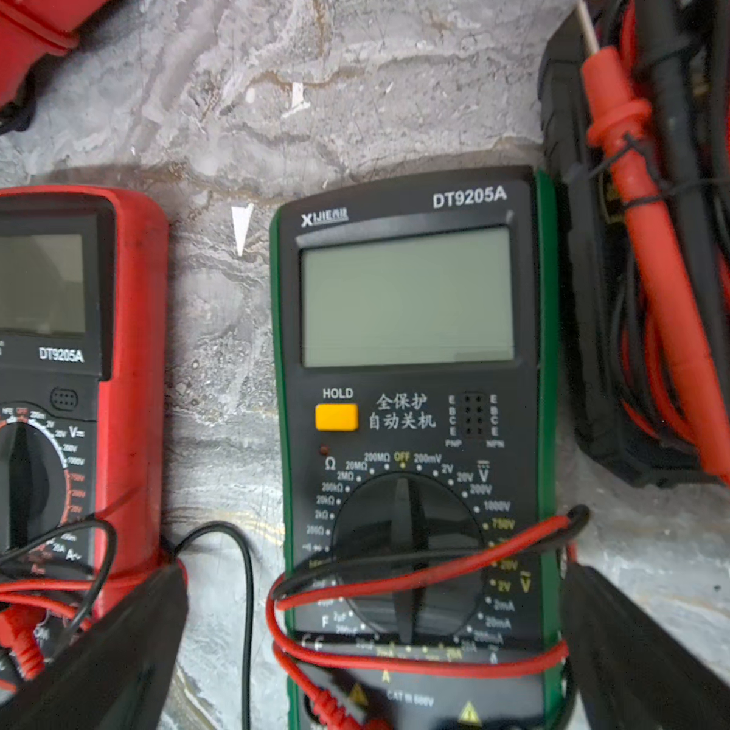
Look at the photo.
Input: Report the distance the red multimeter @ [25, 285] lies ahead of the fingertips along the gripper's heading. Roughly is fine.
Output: about 3in
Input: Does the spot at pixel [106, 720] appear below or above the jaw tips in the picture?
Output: below
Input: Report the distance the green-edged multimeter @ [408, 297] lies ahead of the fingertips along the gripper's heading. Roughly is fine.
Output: about 2in
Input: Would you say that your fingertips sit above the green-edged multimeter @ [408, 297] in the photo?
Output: no
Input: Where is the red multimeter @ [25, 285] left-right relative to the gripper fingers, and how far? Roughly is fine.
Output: 5in to the left
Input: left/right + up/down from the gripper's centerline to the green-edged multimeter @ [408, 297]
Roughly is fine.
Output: 0in to the right and 2in up
